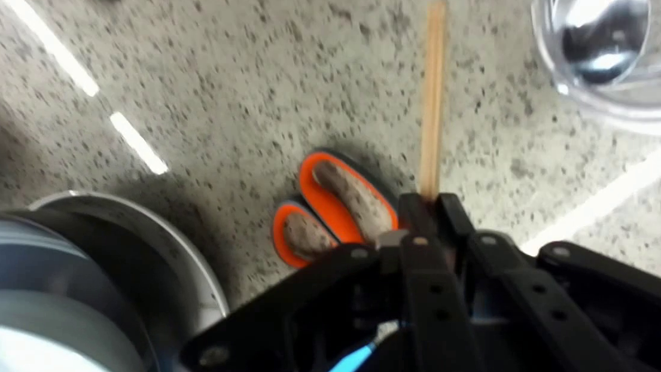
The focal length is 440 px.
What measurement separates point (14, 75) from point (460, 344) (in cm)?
34.1

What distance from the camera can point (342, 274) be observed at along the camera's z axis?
0.368 feet

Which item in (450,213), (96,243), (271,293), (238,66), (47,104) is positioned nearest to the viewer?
(271,293)

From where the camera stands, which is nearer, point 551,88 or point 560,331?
point 560,331

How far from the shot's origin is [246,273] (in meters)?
0.282

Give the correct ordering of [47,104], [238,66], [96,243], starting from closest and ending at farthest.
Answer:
[96,243] < [238,66] < [47,104]

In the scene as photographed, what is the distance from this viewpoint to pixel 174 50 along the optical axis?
266 mm

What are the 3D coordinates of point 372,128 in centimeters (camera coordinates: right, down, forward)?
(2.4, -3.2, 24.0)

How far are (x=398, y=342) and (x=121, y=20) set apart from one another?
266 mm

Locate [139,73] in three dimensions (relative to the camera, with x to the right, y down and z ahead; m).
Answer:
(-0.117, -0.069, 0.276)

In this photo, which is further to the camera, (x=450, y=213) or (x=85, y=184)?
(x=85, y=184)

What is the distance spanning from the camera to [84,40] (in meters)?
0.283

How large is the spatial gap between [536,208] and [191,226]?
0.680ft

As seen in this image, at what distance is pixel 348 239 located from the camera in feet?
0.790

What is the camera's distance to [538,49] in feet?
0.683

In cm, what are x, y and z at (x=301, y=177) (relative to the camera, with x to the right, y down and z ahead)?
(-1.6, -0.5, 24.8)

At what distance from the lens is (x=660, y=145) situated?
0.658 ft

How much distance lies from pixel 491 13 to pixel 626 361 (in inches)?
7.15

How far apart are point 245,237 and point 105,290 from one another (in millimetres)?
81

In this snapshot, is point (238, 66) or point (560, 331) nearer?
point (560, 331)

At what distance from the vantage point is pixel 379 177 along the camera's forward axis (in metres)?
0.244

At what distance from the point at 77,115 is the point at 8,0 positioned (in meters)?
0.086

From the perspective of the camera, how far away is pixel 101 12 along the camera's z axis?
27.6 centimetres
